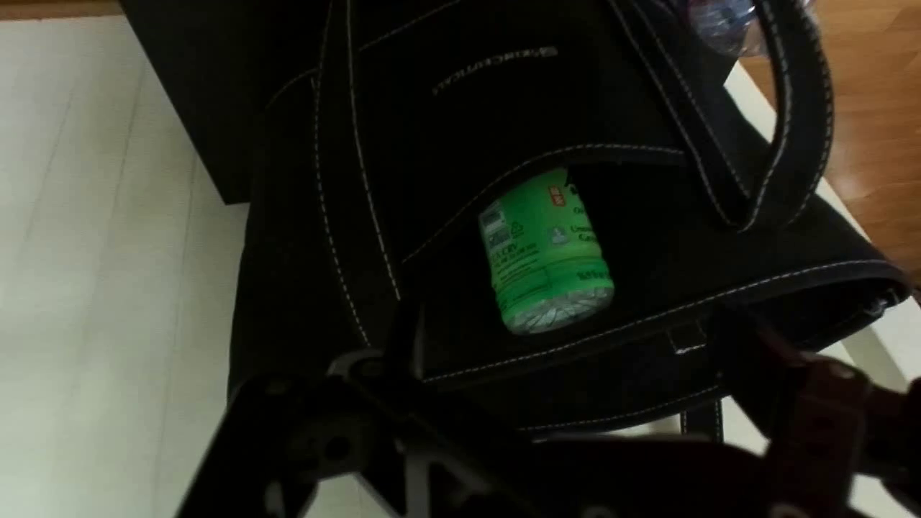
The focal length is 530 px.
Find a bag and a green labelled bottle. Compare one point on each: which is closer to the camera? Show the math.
Bag: pixel (465, 94), depth ≈ 32.7 cm
Green labelled bottle: pixel (551, 275), depth ≈ 28.9 cm
Comparison: 28.9 < 32.7
Closer to the camera: green labelled bottle
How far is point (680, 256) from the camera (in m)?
0.297
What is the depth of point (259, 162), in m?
0.404
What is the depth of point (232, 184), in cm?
56.4
